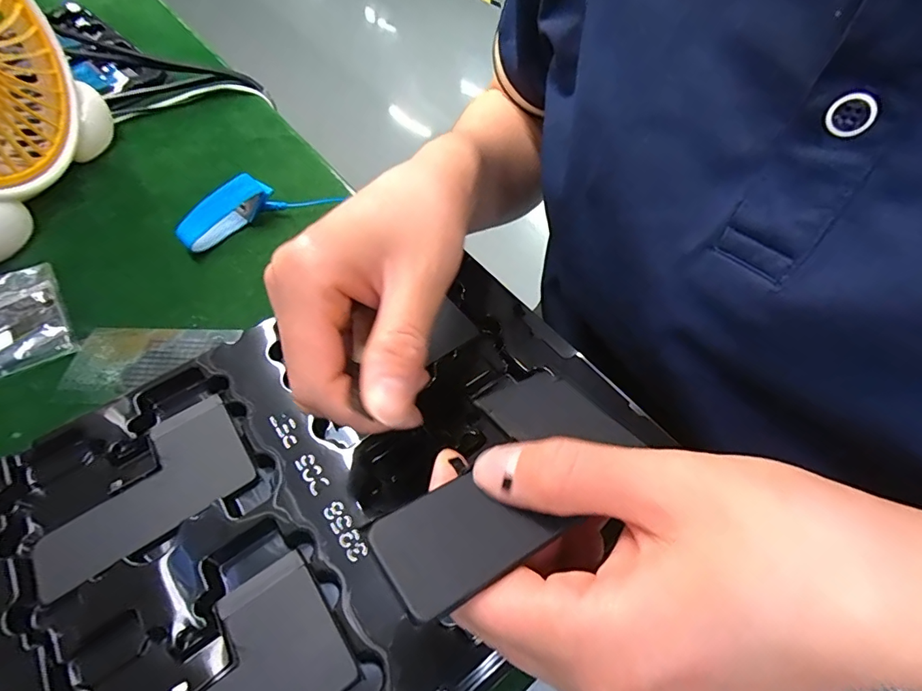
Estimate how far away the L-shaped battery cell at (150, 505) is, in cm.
23.0
